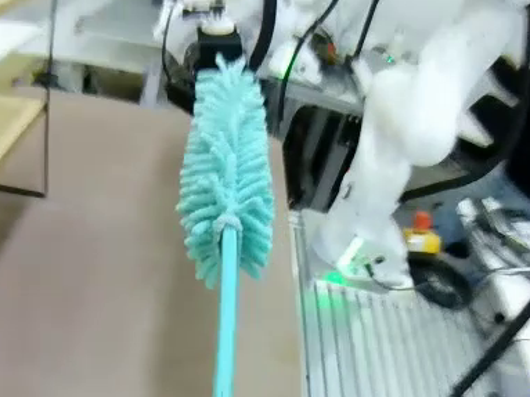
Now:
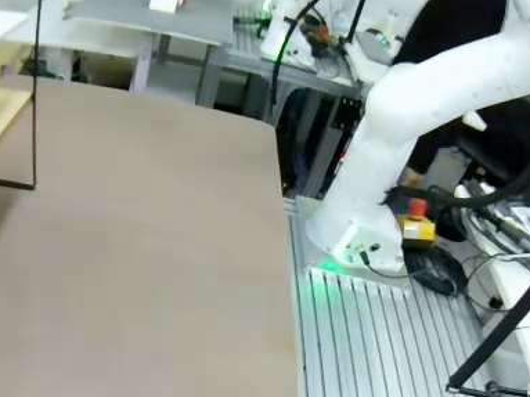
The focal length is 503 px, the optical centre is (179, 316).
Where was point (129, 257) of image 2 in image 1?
[136, 265]
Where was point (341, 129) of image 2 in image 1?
[346, 146]
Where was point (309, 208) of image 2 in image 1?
[314, 221]
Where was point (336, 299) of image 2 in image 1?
[341, 311]
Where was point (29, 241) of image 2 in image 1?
[39, 247]
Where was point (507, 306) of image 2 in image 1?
[509, 319]
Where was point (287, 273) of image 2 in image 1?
[291, 285]
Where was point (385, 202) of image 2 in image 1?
[390, 216]
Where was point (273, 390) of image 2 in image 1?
[276, 396]
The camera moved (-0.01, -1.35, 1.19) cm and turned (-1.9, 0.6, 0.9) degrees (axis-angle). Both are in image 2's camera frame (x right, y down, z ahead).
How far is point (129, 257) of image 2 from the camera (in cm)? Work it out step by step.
Match in image 1: (136, 265)
Lens distortion: small
With the camera's turn undone = (136, 265) rotated by (1.9, -0.6, -0.9) degrees = (130, 249)
Shift in y = 249 - 257 = -8 px, too small to triangulate
Depth: about 66.7 cm
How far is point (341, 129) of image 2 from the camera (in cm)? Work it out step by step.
Match in image 1: (346, 146)
Lens distortion: too large to triangulate
Depth: about 195.8 cm
